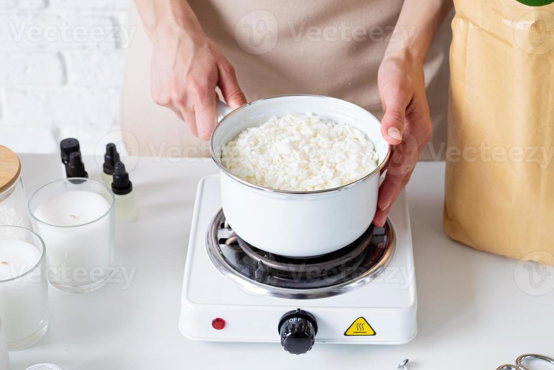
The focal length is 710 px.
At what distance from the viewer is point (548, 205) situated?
1006mm

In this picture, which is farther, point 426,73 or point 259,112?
point 426,73

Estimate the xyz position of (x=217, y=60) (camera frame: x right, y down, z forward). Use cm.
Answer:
(-10, -21, 117)

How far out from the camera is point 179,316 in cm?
99

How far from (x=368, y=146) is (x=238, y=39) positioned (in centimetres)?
48

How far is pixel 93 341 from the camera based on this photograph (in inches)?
37.8

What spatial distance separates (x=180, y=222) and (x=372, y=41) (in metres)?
0.53

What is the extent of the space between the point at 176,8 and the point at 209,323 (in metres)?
0.58

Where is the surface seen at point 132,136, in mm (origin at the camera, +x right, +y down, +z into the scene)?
(-306, -102, 1505)

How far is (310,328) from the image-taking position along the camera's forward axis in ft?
2.94

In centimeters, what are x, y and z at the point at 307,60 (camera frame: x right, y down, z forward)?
(6, -24, 136)

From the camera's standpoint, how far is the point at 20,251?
0.93 m

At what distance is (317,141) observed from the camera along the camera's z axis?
987 millimetres

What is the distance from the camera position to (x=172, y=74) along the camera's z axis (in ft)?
3.81

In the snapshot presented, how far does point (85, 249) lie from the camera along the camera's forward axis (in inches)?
39.4

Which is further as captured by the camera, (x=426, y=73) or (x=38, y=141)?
(x=38, y=141)

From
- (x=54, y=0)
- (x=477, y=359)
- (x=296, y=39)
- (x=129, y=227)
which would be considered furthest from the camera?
(x=54, y=0)

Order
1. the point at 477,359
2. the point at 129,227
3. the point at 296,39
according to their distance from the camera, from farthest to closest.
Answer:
1. the point at 296,39
2. the point at 129,227
3. the point at 477,359

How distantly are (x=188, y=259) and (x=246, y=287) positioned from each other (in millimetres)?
98

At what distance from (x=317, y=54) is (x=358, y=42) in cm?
8

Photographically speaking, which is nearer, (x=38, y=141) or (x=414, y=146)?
(x=414, y=146)

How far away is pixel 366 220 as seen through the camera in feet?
3.08

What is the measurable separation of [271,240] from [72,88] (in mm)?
1348
